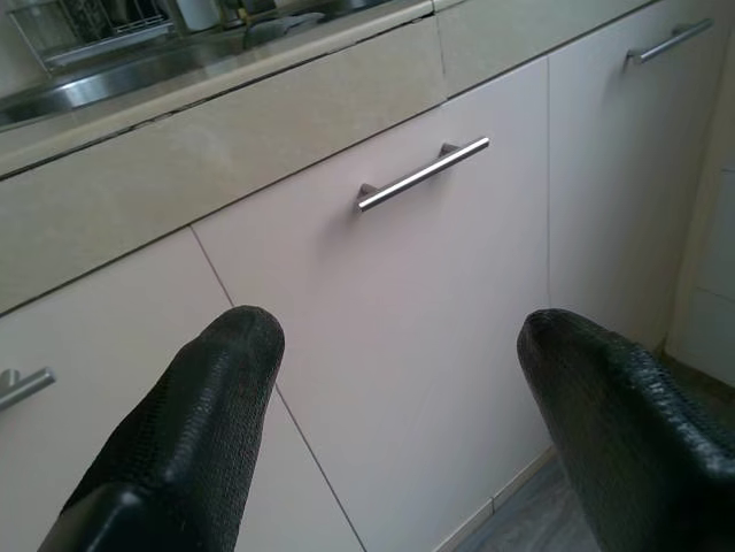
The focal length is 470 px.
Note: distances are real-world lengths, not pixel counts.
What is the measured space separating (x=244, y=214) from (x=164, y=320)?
9.8 centimetres

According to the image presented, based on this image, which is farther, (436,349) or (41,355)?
(436,349)

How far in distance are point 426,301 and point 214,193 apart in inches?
10.45

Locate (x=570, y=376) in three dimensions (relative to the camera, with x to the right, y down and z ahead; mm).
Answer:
(34, 17, 80)

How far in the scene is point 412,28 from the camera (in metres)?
0.37

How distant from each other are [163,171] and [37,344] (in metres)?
0.14

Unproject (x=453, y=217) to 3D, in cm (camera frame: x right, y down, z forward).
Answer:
(8.6, -6.2, 48.3)

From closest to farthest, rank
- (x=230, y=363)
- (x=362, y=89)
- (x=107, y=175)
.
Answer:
(x=230, y=363) < (x=107, y=175) < (x=362, y=89)

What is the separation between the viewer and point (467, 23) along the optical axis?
0.40 metres

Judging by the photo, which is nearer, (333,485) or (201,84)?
(201,84)

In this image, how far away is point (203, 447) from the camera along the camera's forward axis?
0.06m

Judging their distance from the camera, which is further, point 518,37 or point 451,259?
point 451,259

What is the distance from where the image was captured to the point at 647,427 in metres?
0.06

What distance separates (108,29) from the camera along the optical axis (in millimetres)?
690

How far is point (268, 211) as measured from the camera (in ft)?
1.19

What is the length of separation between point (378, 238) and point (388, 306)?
0.08m

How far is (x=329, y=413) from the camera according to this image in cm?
49.5

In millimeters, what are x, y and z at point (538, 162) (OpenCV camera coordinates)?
(191, -131, 529)

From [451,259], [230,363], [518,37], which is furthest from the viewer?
[451,259]

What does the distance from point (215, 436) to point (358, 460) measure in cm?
53.0

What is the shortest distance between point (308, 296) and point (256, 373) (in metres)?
0.33

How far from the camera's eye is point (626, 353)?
0.235ft

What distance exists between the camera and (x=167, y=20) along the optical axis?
2.420ft
